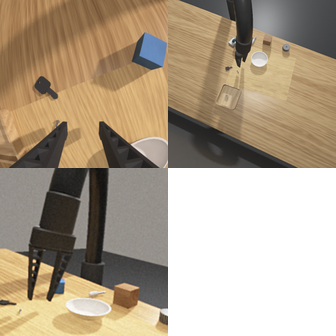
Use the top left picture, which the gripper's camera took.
In the left-right direction, the tray is displaced from the claw by 17.8 cm left.
The along-axis distance from the fingertips to the bolt works out to 2.3 cm.
Getting the TCP in line with the key takes 5.4 cm left and 4.7 cm up.
The sideways correction needed to align the end effector with the bolt is 3.7 cm left.
In this camera frame, the fingers aim at the tray once they move down.
